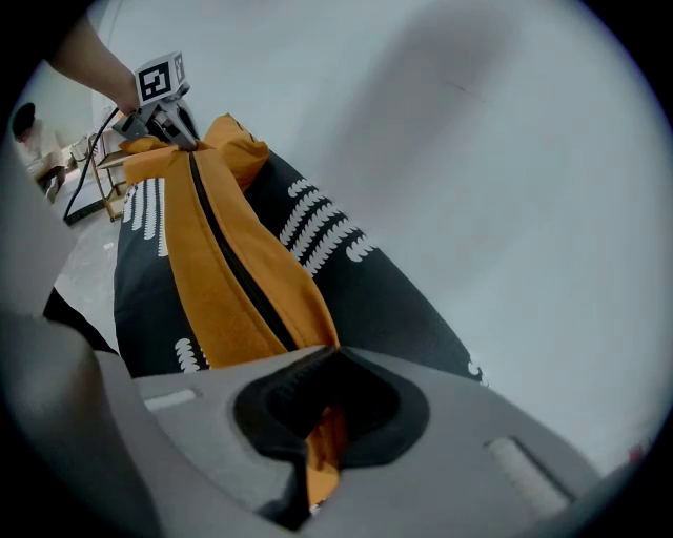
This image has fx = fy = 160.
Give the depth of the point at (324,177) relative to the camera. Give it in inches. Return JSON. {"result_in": 16.3}
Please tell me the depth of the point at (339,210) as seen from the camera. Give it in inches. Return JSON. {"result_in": 16.2}
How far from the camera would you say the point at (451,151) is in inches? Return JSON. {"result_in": 8.1}
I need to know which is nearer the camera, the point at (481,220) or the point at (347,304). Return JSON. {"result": "point at (481,220)"}
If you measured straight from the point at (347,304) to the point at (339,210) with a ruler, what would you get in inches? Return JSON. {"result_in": 9.6}
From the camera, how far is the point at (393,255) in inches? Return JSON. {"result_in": 14.2}
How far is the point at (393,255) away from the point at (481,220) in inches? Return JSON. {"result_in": 7.7}
